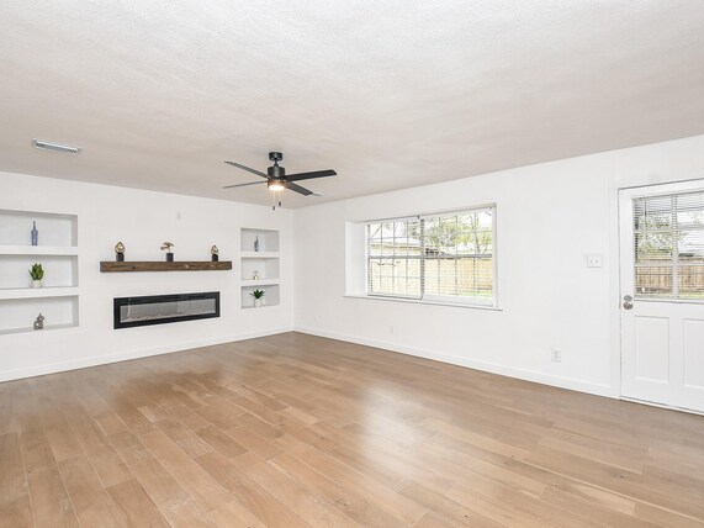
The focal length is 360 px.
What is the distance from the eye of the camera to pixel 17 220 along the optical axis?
4.79m

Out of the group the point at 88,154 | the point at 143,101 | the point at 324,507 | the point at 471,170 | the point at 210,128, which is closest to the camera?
the point at 324,507

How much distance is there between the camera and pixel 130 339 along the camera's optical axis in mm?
5330

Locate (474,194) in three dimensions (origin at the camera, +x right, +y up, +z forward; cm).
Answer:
(159, 91, 473)

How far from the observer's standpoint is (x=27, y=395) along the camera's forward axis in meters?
3.89

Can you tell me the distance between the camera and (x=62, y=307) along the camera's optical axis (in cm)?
506

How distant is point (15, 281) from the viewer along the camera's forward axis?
4734mm

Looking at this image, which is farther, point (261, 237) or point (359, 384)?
point (261, 237)

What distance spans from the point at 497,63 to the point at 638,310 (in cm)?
296

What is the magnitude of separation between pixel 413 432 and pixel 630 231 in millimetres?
2911

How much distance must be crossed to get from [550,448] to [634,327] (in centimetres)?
177

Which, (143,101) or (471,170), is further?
(471,170)

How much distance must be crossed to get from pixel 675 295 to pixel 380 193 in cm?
382

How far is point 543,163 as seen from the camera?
4.13 m

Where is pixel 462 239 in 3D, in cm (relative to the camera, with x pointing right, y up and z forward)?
(158, 34, 517)

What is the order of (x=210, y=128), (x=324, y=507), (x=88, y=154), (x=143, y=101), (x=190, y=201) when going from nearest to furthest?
(x=324, y=507) < (x=143, y=101) < (x=210, y=128) < (x=88, y=154) < (x=190, y=201)

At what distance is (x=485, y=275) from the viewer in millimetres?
4940

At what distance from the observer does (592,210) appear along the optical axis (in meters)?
3.80

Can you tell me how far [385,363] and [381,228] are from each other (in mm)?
2346

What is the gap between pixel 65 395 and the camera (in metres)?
3.88

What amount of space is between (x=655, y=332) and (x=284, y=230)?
19.2 ft

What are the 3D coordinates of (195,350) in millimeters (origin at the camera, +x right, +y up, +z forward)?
(-2475, -1375, 5759)

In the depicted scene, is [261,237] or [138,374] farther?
[261,237]
